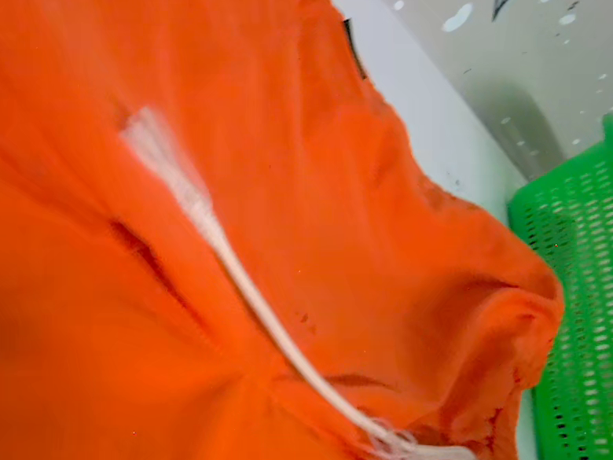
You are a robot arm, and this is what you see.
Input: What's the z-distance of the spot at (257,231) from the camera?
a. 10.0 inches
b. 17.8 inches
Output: a
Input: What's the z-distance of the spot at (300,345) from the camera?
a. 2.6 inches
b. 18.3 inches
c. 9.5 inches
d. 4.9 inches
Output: c
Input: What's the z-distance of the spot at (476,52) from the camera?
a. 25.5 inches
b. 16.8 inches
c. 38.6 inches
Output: a
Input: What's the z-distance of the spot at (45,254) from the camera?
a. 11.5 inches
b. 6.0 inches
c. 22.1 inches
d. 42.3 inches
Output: b
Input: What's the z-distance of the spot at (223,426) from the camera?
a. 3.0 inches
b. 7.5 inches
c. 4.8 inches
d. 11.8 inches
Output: b
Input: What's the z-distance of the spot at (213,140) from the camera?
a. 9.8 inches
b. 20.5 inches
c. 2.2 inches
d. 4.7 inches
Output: a
